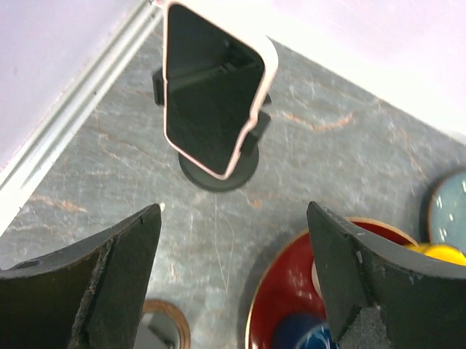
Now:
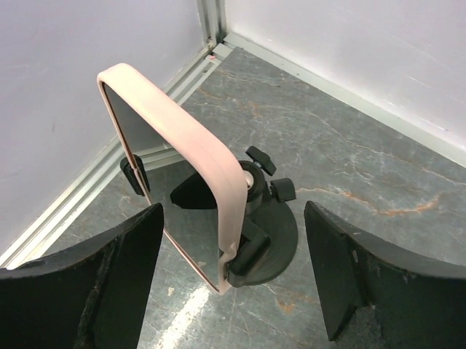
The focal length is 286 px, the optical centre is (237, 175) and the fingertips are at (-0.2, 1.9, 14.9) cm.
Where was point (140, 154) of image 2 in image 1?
[171, 72]
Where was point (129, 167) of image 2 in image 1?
[161, 78]
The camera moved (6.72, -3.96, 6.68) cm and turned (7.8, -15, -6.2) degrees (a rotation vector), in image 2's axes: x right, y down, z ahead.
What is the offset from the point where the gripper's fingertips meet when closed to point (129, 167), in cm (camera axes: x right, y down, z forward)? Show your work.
Match in image 1: (161, 78)
Lens distortion: small
Corrected for the turn = (161, 78) rotated by (-7.8, 15, 6.2) degrees = (247, 119)
Shift in x = 247 - 129 = 118 px
Pixels from centre = 247 - 237 = 10 px
Depth = (focal length * move right - pixels from centre * move ahead) / shift = (286 * 6.72 - 10 * 6.68) / 118 = (1921.92 - 66.8) / 118 = 1855.12 / 118 = 15.7 cm
Right of the camera = (x - centre x) * depth / focal length = (129 - 237) * 15.7 / 286 = -5.9 cm
Down from the camera = (y - centre y) * depth / focal length = (167 - 175) * 15.7 / 286 = -0.4 cm
Offset = (right, down, depth) - fingertips = (-5.9, -0.4, 15.7) - (-0.2, 1.9, 14.9) = (-5.7, -2.3, 0.8) cm
Between the fingers? no
